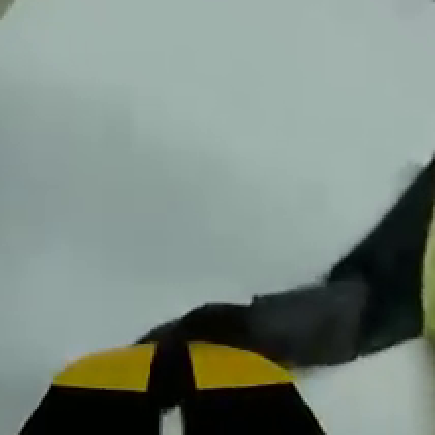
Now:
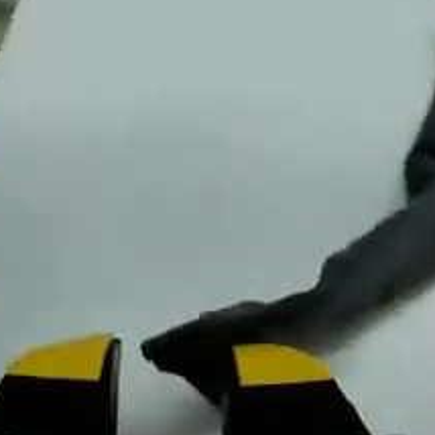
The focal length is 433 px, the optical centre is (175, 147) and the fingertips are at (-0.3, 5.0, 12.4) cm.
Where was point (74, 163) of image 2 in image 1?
[50, 134]
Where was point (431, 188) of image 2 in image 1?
[347, 280]
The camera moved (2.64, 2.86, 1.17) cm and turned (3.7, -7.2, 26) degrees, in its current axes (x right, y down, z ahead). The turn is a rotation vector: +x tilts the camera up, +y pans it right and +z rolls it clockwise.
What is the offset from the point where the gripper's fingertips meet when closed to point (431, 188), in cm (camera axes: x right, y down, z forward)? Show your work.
Same point in image 1: (347, 280)
Lens distortion: too large to triangulate
Depth ≈ 21.6 cm
Right of the camera ≈ 14.7 cm
Down from the camera ≈ 2.3 cm
From the fingertips = (right, down, depth) − fingertips = (14.7, 2.3, 21.6) − (-0.3, 5.0, 12.4) = (15.0, -2.7, 9.2) cm
Between the fingers? no
